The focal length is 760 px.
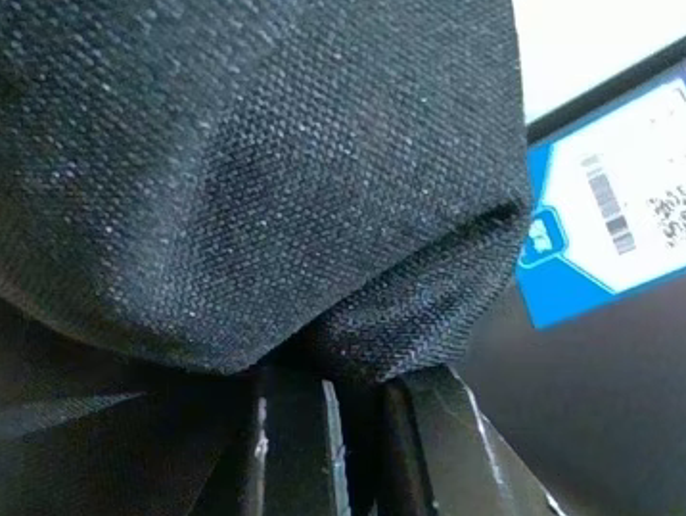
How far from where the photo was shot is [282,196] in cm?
8.4

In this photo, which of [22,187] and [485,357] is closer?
[22,187]

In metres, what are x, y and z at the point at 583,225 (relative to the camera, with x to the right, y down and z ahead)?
(0.078, -0.010, 0.254)

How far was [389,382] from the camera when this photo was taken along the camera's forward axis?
0.318 feet

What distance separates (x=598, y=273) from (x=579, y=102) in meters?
0.06

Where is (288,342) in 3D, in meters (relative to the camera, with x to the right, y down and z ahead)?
(-0.007, 0.011, 0.100)

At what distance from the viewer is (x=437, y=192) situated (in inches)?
3.68

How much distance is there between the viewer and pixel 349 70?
3.30 inches

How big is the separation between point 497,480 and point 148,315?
0.04 metres

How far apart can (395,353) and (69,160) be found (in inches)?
1.89

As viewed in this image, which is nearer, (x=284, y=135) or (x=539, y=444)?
(x=284, y=135)

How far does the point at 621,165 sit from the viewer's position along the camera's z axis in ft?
0.82

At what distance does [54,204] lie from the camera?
0.243 ft

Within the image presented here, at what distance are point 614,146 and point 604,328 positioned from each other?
0.06 metres

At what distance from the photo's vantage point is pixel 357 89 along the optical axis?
8.5 centimetres

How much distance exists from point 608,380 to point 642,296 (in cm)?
2.8

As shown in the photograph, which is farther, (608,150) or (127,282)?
(608,150)

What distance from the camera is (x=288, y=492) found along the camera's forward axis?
74mm

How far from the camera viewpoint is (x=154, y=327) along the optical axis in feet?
0.28

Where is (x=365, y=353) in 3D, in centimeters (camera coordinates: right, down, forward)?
(0.3, 1.2, 9.7)

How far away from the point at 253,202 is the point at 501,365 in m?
0.20
